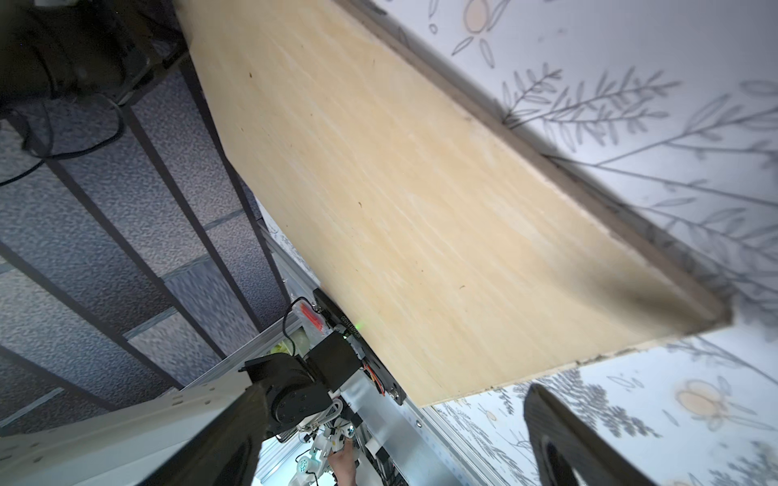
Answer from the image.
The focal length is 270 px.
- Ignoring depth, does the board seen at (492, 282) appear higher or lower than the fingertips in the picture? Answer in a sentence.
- The board seen at (492, 282) is higher in the picture.
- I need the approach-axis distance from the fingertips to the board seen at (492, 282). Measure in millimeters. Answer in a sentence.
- The forward distance from the fingertips along the gripper's pointing direction to the board seen at (492, 282) is 54 millimeters.
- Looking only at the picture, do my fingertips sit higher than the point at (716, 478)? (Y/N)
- Y.
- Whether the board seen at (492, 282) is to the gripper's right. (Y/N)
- Y
